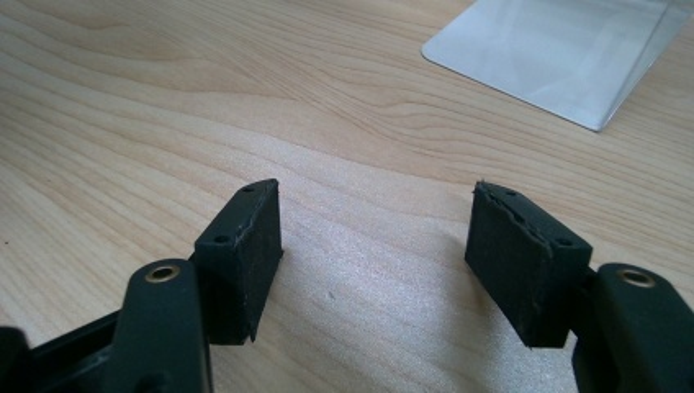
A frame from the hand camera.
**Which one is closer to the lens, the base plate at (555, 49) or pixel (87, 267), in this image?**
pixel (87, 267)

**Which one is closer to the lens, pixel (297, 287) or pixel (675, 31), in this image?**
pixel (297, 287)

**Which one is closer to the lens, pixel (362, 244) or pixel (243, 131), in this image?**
pixel (362, 244)

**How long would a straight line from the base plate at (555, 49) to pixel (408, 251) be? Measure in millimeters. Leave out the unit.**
136

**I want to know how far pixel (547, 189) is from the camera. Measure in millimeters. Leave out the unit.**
123

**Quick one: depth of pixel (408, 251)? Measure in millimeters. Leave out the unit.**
108

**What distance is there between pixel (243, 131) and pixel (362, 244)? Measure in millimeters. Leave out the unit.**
66

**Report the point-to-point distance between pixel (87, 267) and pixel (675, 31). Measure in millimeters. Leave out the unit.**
277

